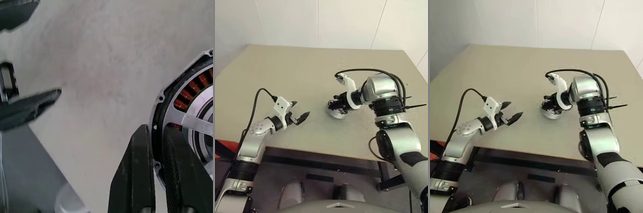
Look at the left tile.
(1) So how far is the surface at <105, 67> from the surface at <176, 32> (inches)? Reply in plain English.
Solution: In the real scene, the surface at <105, 67> and the surface at <176, 32> are separated by 3.1 inches, point to point.
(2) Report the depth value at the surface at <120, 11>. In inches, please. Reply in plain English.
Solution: From the viewpoint of this photo, the surface at <120, 11> is 8.0 inches away.
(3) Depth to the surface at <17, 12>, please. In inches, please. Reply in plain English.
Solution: The depth of the surface at <17, 12> is 6.7 inches.
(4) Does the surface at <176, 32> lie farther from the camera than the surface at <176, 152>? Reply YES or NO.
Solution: YES
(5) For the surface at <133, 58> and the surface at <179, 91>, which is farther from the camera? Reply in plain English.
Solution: Between the surface at <133, 58> and the surface at <179, 91>, the object deeper in the scene is the surface at <133, 58>.
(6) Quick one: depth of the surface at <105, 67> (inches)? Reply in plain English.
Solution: The range from the camera to the surface at <105, 67> is 8.5 inches.
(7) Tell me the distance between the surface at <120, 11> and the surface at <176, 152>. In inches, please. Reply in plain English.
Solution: A straight line from the surface at <120, 11> to the surface at <176, 152> would be 6.6 inches long.
